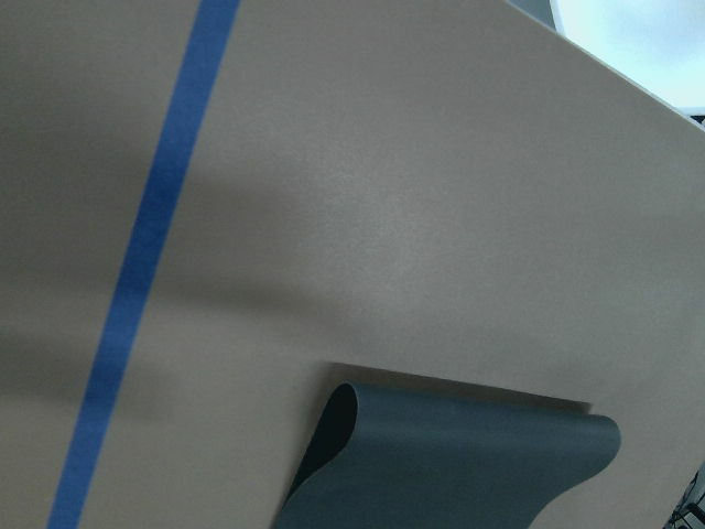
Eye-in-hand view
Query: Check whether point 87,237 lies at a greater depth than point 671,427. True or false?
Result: false
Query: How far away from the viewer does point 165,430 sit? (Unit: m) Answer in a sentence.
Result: The camera is 0.182 meters from point 165,430.
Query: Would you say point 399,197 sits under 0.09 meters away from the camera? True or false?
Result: false
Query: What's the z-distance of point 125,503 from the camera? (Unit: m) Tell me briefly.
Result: Roughly 0.187 meters.
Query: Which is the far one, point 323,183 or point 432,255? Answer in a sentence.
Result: I think point 432,255.
